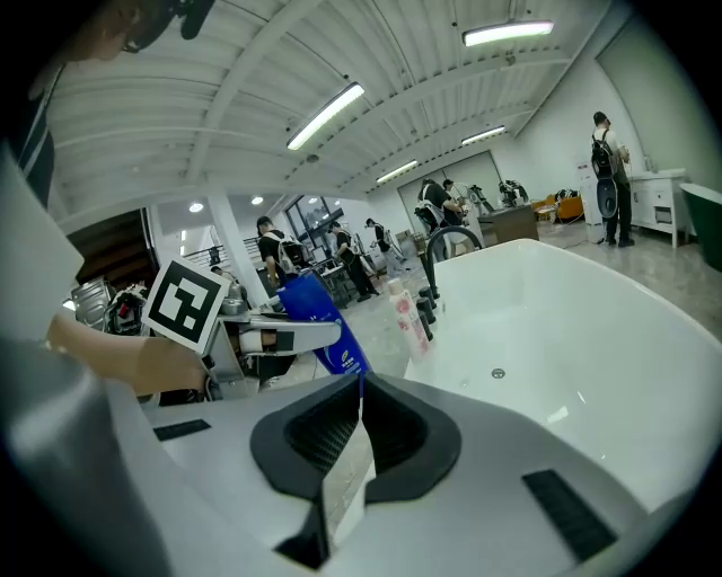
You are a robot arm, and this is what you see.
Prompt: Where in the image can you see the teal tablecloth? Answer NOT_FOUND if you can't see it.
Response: NOT_FOUND

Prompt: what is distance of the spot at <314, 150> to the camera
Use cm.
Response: 243.6 cm

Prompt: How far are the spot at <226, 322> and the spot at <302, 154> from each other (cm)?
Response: 339.0 cm

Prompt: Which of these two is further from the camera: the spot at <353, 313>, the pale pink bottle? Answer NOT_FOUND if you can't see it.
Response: The spot at <353, 313>

